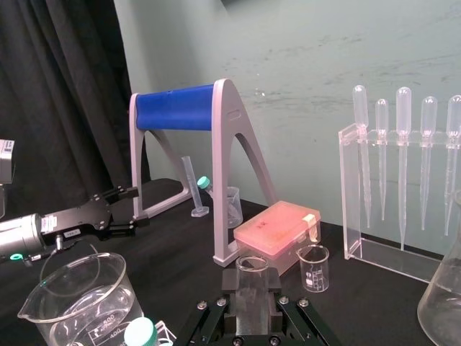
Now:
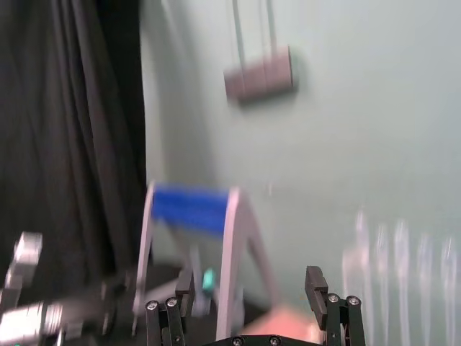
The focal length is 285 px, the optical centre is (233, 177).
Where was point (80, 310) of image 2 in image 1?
[74, 215]
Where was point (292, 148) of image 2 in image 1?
[285, 46]
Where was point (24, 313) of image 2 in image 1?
[18, 222]
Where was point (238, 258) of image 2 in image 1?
[229, 151]
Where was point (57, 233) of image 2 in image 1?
[51, 166]
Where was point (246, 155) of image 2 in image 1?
[235, 62]
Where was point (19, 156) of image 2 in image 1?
out of view
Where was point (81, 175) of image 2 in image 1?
[62, 102]
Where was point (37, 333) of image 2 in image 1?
[35, 236]
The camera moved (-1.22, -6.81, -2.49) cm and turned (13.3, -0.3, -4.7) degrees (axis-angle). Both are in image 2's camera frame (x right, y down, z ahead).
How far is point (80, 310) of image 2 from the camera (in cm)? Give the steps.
In image 1: (74, 215)
Lens distortion: small
With the camera's turn undone = (74, 215) rotated by (-13.3, 0.3, 4.7) degrees = (62, 271)
Parallax in y = 271 - 310 = -39 px
Pixels from centre = 271 - 177 = 94 px
Depth = (focal length × move down - pixels from centre × move ahead) / parallax = (285 × (-6.81) - 94 × (-2.49)) / (-39) = (-1940.85 - (-234.06)) / (-39) = -1706.79 / (-39) = 43.8 cm
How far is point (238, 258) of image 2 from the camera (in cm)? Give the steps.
In image 1: (229, 151)
Lens distortion: small
With the camera's turn undone = (229, 151) rotated by (-13.3, 0.3, 4.7) degrees = (230, 217)
Parallax in y = 217 - 258 = -41 px
Pixels from centre = 217 - 177 = 40 px
Depth = (focal length × move down - pixels from centre × move ahead) / parallax = (285 × (-6.81) - 40 × (-2.49)) / (-41) = (-1940.85 - (-99.6)) / (-41) = -1841.25 / (-41) = 44.9 cm
